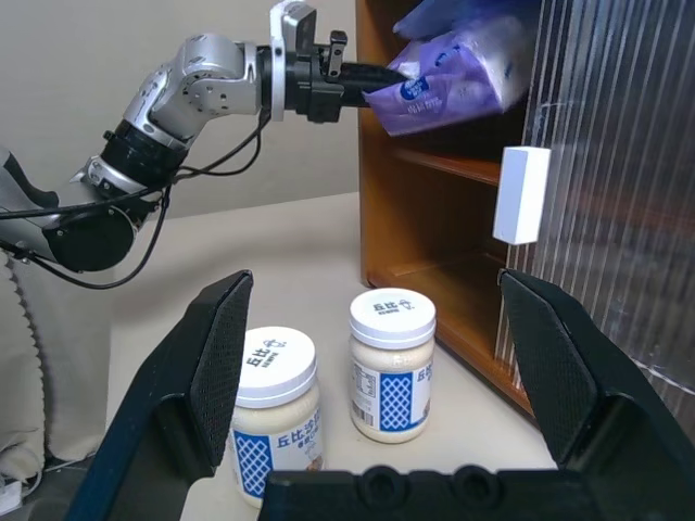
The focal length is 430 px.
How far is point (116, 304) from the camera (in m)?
0.46
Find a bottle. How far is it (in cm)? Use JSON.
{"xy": [392, 319], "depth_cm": 26.3}
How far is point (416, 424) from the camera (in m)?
0.28
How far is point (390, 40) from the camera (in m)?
0.38
